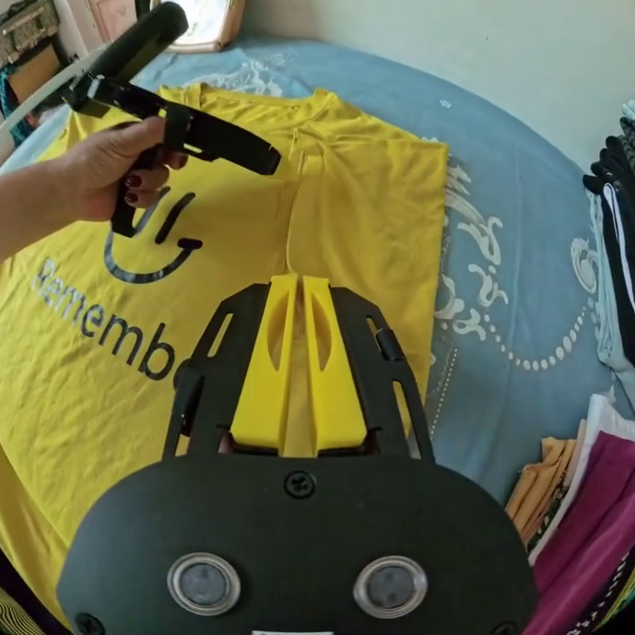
(1) What's the depth to the surface at (503, 236)?
A. 10.3 in
B. 5.8 in
Solution: A
(2) What's the depth to the surface at (406, 81)?
A. 7.1 in
B. 26.7 in
C. 3.7 in
D. 13.8 in
Solution: D
(3) What's the depth to the surface at (180, 203)?
A. 9.7 in
B. 5.2 in
Solution: A
(4) What's the depth to the surface at (502, 179)?
A. 19.9 in
B. 34.8 in
C. 11.3 in
D. 61.0 in
Solution: C
(5) What's the depth to the surface at (514, 400)?
A. 4.0 in
B. 1.9 in
C. 8.2 in
Solution: C
(6) What's the depth to the surface at (524, 328)?
A. 9.1 in
B. 5.4 in
Solution: A
(7) How far does the surface at (214, 380) lie from the point of view of this shot?
A. 10.2 in
B. 2.8 in
C. 5.4 in
Solution: B
(8) how far between the surface at (502, 179) and the surface at (524, 328)
A. 18.4 in
B. 6.1 in
C. 12.7 in
D. 8.8 in
Solution: D
